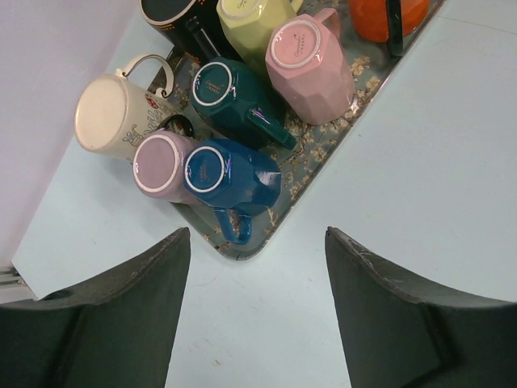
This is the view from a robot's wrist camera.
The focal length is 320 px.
If the photo were rotated 360 degrees, which side would the cream mug at (117, 112) end up on, left or right?
[A] left
[B] right
[A] left
If the faceted pink mug at (309, 72) tows the cream mug at (117, 112) behind it, which way is the pair heading in the image, right or left?
[A] right
[B] left
[A] right
Drag the blossom-patterned metal tray at (370, 62) horizontally toward the nearest side edge of the frame. Which of its sides is at the front, right or left?
[A] right
[B] left
[A] right
